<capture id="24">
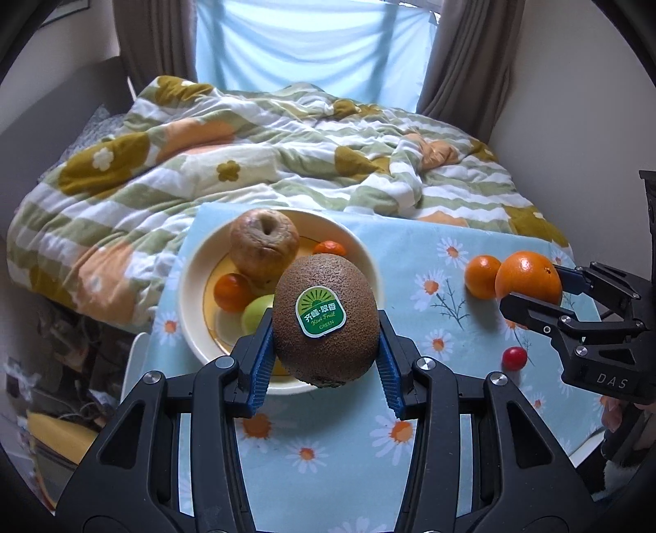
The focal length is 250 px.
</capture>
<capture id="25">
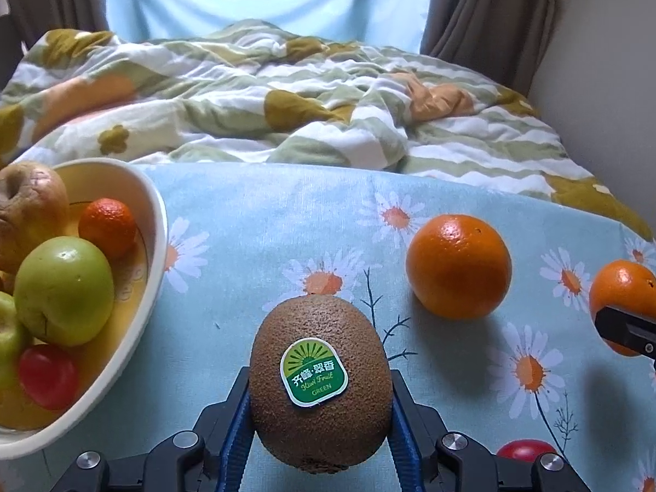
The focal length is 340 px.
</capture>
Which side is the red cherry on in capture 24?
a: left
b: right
b
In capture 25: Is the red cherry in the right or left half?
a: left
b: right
a
